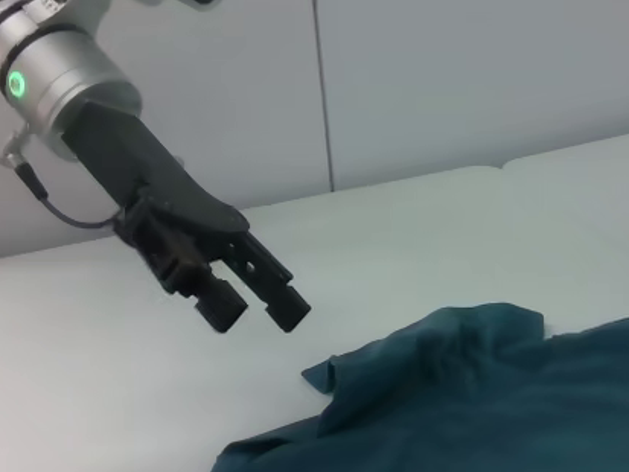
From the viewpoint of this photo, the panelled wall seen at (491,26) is 83.8 cm away.
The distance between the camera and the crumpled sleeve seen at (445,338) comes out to 57.6 cm.
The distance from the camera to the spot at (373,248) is 75.7 cm.
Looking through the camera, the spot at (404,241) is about 76.2 cm away.
